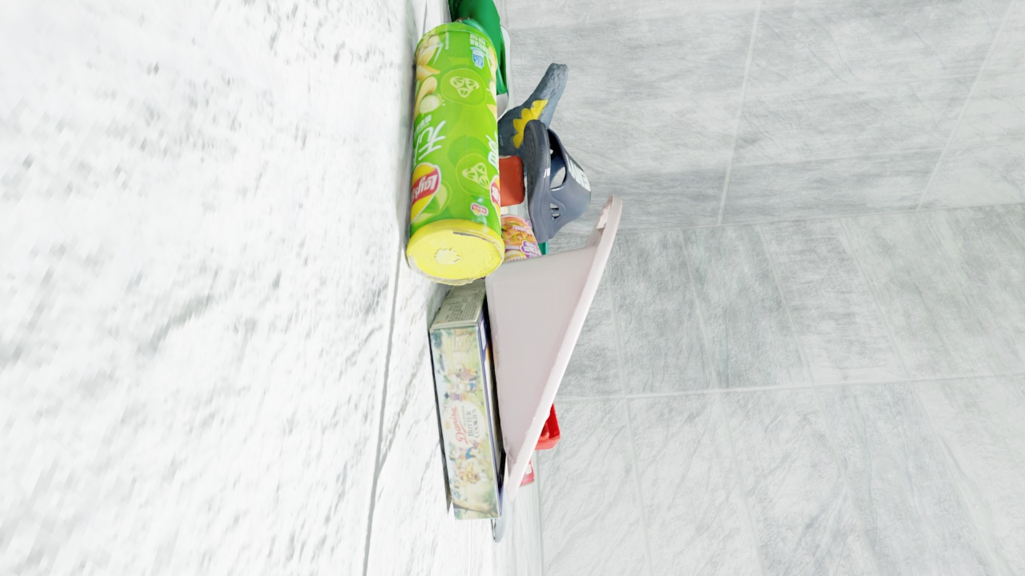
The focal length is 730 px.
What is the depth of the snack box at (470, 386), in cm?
70.5
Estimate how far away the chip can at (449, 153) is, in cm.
58.5
